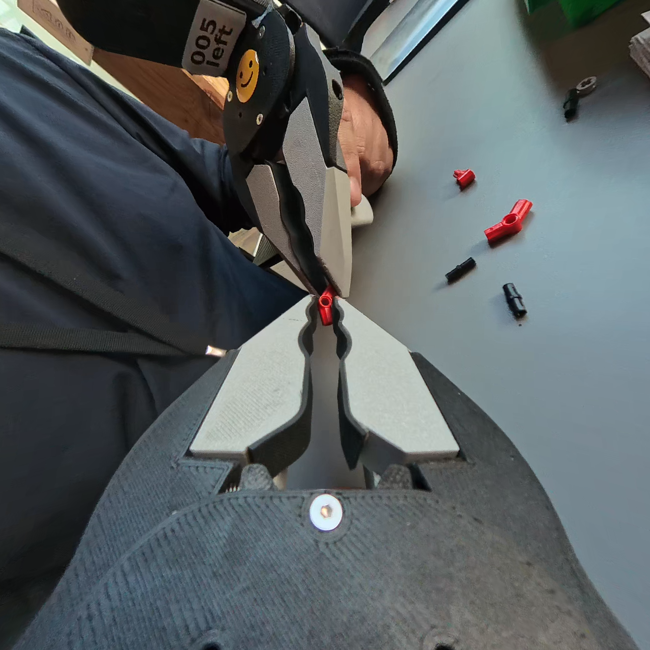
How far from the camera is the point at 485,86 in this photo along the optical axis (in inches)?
7.91

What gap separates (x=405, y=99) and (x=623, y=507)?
1.126ft

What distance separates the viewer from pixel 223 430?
0.068m

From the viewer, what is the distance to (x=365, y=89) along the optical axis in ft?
0.603

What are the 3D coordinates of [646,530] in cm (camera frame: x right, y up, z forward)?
(9.1, -5.8, 7.7)

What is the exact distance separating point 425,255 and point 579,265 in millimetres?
76

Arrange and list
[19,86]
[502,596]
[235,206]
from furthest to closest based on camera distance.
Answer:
1. [235,206]
2. [19,86]
3. [502,596]

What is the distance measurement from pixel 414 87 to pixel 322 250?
0.254 metres

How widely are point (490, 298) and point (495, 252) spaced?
0.028 metres

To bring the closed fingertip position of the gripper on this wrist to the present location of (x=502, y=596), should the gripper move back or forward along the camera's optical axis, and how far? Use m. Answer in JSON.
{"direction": "back", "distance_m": 0.112}

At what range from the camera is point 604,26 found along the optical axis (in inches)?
6.06

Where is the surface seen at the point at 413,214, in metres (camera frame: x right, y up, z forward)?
(0.064, 0.080, 0.197)

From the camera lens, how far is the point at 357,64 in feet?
0.558

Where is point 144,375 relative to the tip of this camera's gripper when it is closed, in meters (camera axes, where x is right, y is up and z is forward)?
(-0.149, -0.056, 0.072)

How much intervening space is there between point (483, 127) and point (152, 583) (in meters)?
0.263

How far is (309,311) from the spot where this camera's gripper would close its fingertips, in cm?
3.4

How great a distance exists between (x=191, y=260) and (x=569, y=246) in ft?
0.949

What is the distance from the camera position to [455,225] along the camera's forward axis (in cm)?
16.7

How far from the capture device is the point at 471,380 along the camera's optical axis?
12.5 cm

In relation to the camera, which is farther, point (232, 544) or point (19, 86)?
point (19, 86)

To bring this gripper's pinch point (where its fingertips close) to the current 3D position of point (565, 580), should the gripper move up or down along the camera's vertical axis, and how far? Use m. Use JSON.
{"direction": "down", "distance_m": 0.056}

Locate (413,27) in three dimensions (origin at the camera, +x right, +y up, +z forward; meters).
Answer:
(0.102, 0.344, 0.316)

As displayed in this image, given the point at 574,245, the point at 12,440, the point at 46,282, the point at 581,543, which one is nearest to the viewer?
the point at 581,543

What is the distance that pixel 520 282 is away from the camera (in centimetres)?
12.8

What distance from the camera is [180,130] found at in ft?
1.140

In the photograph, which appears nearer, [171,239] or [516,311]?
[516,311]

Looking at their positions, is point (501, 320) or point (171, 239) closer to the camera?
point (501, 320)
